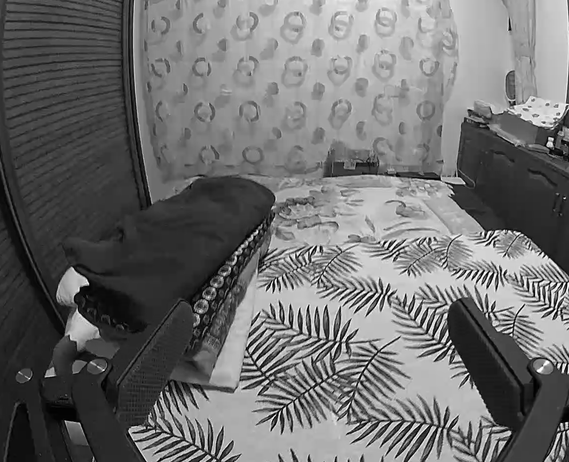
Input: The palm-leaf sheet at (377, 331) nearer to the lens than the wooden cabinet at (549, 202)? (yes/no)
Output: yes
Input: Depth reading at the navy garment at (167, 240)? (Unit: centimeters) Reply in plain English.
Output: I'd say 32.8cm.
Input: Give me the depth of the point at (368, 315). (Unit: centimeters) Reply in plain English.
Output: Its depth is about 34.0cm.
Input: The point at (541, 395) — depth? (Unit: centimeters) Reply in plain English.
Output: I'd estimate 4.6cm.
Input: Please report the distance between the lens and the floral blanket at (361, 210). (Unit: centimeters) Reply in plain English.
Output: 118.8cm, roughly.
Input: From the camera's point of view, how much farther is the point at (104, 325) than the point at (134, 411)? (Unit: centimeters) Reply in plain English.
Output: 21.0cm farther.
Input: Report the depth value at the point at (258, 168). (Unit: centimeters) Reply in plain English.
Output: It's about 210.5cm away.
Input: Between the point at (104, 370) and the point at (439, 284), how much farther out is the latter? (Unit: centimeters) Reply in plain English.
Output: 30.5cm behind.
